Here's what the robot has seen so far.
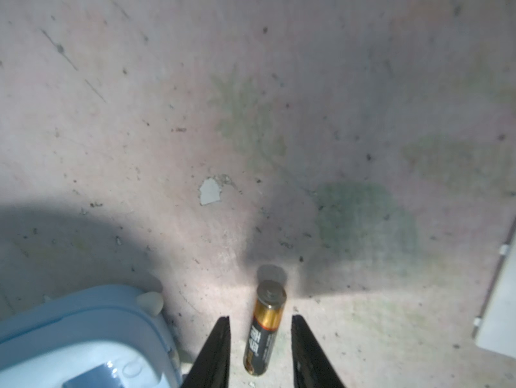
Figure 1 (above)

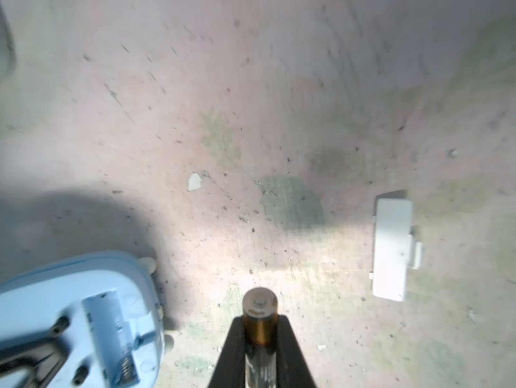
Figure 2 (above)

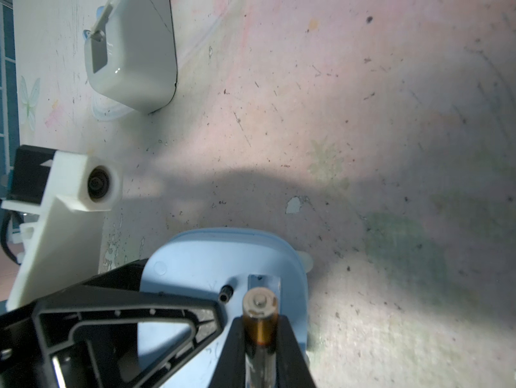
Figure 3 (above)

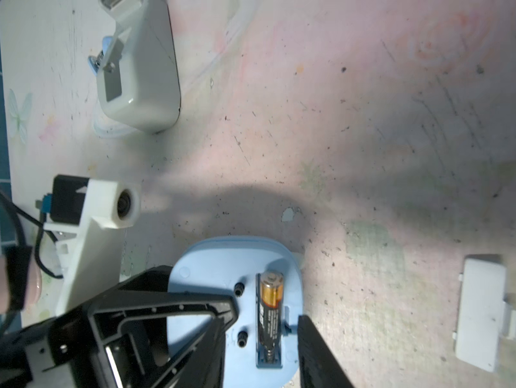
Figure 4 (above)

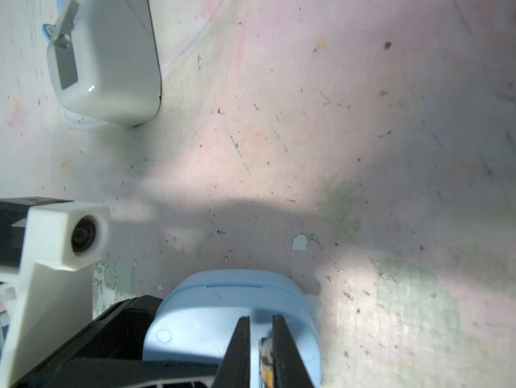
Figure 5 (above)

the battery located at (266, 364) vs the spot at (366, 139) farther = the spot at (366, 139)
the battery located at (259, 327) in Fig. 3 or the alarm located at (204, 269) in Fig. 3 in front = the battery
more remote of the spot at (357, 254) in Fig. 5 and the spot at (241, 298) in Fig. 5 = the spot at (357, 254) in Fig. 5
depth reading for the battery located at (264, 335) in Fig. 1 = 98 mm
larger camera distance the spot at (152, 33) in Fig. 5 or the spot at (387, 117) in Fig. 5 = the spot at (152, 33) in Fig. 5
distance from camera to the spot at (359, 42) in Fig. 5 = 114 mm
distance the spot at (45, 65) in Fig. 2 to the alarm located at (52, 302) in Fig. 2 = 140 mm
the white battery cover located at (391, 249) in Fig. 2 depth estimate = 128 mm
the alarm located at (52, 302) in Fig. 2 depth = 108 mm
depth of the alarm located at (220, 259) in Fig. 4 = 133 mm
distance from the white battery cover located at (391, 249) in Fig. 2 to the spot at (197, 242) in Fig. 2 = 122 mm
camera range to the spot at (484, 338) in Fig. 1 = 95 mm
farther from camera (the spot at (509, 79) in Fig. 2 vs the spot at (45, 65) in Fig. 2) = the spot at (45, 65) in Fig. 2
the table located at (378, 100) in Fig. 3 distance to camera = 122 mm
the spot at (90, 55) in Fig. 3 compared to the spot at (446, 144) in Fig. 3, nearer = the spot at (446, 144) in Fig. 3
